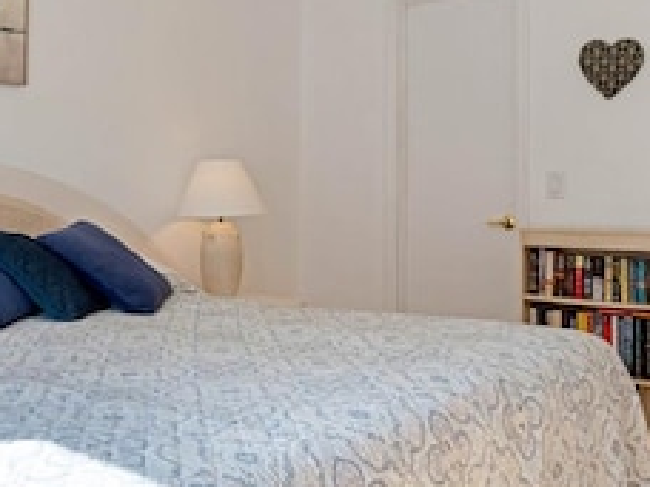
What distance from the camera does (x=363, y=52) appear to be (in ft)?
15.3

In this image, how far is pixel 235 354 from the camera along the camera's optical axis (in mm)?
2085

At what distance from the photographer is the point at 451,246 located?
4.58m

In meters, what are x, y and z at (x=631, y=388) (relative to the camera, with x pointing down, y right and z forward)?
(0.38, 0.80, 2.48)

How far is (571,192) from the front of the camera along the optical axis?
4.13 meters

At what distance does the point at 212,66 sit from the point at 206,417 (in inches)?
119

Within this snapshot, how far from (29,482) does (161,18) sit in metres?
3.15

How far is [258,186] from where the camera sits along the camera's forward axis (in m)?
4.57

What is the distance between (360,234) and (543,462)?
2827 mm

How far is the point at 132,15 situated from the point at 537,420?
103 inches

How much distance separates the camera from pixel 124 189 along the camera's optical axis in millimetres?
3712

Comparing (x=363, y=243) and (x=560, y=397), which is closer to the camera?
(x=560, y=397)

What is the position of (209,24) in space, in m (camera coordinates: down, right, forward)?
(-1.09, -0.58, 4.18)

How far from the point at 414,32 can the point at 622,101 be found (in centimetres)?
115

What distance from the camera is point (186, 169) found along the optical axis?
4066 mm

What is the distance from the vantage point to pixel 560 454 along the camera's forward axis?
2071mm

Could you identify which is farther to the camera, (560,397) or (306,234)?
(306,234)

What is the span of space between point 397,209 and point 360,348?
2.56 meters

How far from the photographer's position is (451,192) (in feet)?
15.0

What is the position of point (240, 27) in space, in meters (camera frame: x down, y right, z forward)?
(-1.12, -0.45, 4.38)

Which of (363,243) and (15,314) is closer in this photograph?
(15,314)
